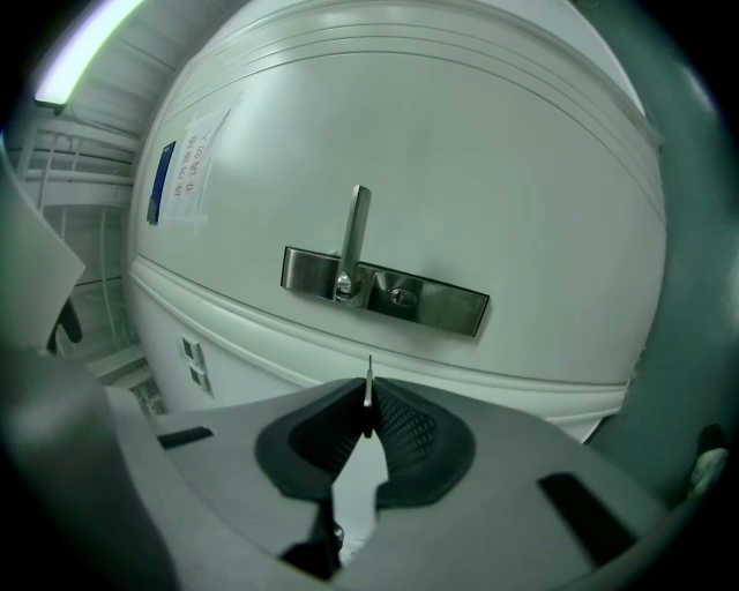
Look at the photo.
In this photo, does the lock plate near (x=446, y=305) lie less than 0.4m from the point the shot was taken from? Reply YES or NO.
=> YES
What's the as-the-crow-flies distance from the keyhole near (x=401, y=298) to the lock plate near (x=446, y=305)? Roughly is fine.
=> 0.07m
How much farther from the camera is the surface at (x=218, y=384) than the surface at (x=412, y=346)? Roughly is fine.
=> 0.12m
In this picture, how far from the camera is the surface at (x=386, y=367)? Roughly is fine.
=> 0.28m
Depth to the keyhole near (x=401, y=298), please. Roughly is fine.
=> 0.25m
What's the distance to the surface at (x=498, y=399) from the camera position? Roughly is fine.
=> 0.26m
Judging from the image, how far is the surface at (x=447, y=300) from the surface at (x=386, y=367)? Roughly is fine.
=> 0.15m
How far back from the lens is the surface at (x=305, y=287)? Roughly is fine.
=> 0.27m
